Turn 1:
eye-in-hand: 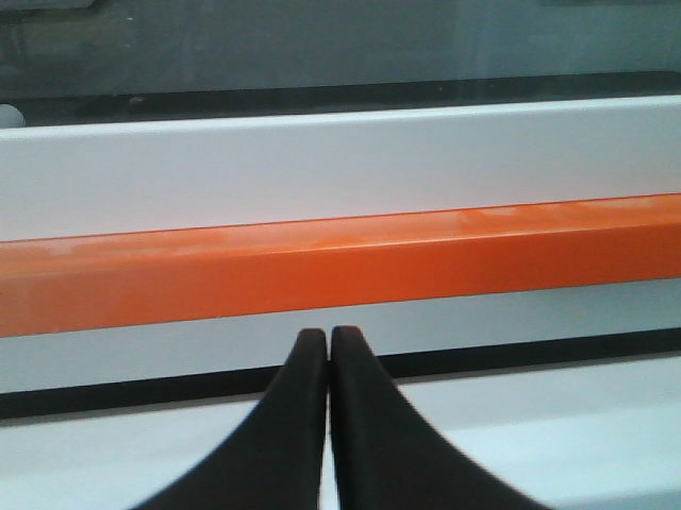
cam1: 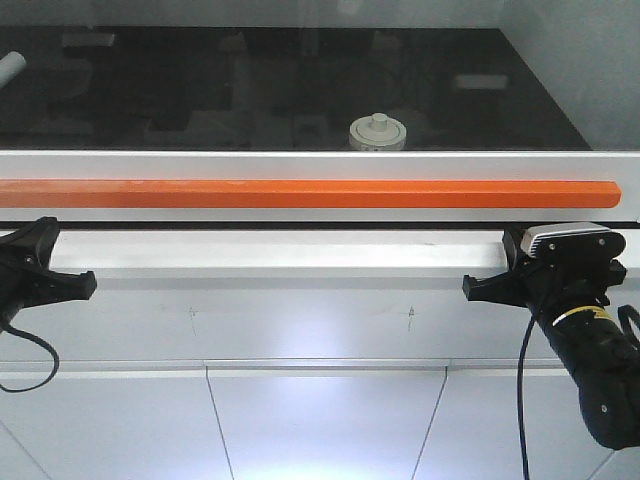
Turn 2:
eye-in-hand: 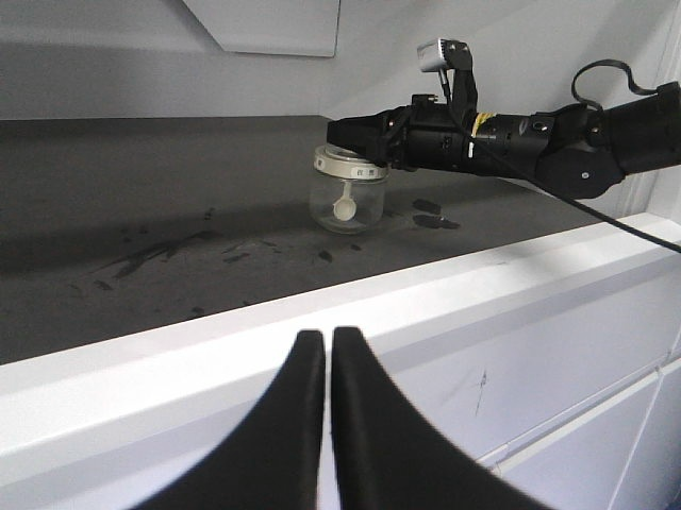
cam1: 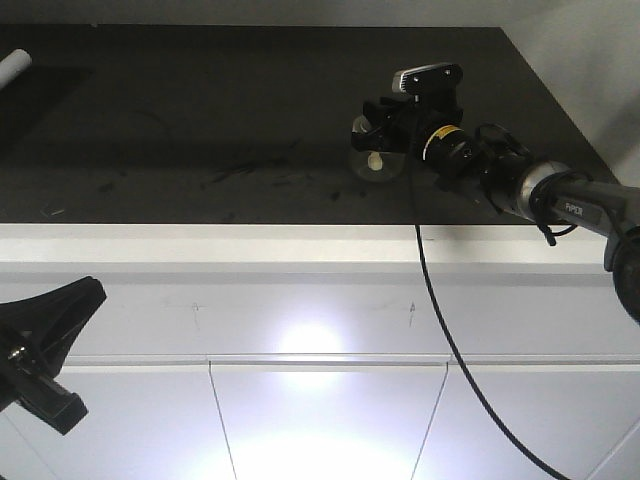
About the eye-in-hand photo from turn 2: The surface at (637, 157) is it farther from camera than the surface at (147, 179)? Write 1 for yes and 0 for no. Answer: 0
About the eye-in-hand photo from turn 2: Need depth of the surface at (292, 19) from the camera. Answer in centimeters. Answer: That's 104.4 cm.
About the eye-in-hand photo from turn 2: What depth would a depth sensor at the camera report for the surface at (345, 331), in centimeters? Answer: The depth is 11.5 cm.
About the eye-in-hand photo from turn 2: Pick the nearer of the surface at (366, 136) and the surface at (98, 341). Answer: The surface at (98, 341) is nearer.
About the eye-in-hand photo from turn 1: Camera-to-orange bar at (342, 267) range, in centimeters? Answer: It's about 17.0 cm away.
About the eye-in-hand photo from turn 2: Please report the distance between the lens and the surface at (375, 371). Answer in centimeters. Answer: It's 9.4 cm away.
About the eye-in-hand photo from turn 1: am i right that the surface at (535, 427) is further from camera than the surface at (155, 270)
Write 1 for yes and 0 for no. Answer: 1
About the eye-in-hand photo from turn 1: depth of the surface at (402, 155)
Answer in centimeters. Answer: Depth: 17.9 cm.
